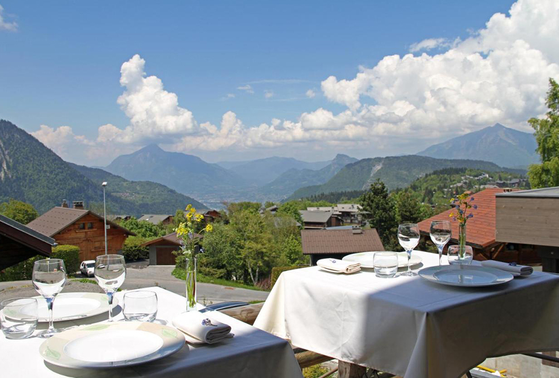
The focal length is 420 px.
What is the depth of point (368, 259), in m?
1.88
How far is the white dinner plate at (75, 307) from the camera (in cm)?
120.7
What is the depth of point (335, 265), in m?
1.71
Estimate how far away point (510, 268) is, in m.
1.65
